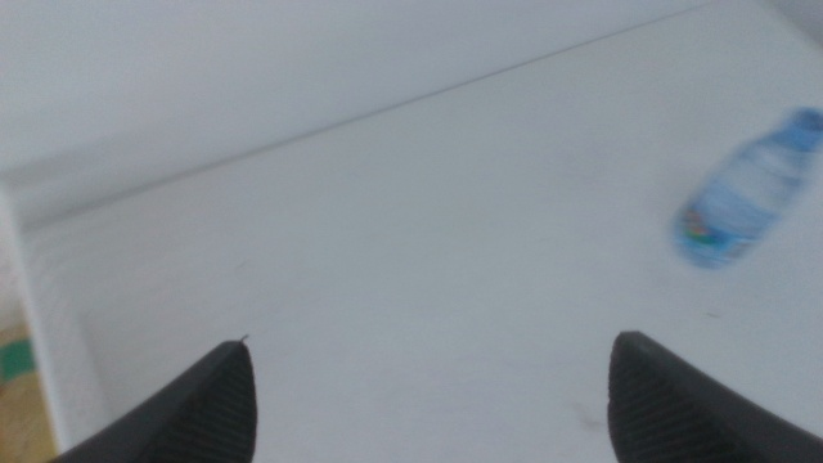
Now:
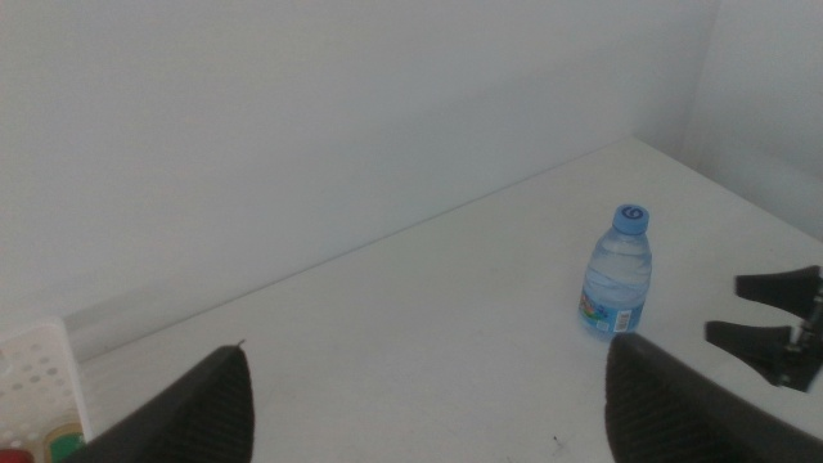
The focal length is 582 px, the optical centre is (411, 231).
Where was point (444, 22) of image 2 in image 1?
out of view
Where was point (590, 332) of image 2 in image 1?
[685, 253]
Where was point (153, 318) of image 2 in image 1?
[128, 178]
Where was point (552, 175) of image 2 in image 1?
[638, 38]
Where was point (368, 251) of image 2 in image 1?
[403, 116]
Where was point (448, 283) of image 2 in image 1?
[505, 170]
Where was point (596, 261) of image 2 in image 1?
[727, 174]
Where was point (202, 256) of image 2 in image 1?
[193, 105]
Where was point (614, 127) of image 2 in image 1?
out of view
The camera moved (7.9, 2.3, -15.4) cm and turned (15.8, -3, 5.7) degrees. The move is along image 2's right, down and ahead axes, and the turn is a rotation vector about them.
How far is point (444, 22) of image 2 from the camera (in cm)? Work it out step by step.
Match in image 1: out of view, so can't triangulate
Estimated depth ~ 66.2 cm
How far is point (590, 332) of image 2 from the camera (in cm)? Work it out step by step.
Match in image 1: (685, 253)
Lens distortion: small
Without the rotation = (685, 253) rotated by (-15.8, 3, -5.7) degrees = (746, 391)
Shift in x = 746 - 590 = 156 px
Pixels from centre = 746 - 411 = 335 px
Depth = (focal length * move right - pixels from centre * move ahead) / shift = (582 * 7.9 - 335 * (-15.4)) / 156 = (4597.8 - (-5159)) / 156 = 9756.8 / 156 = 62.5 cm
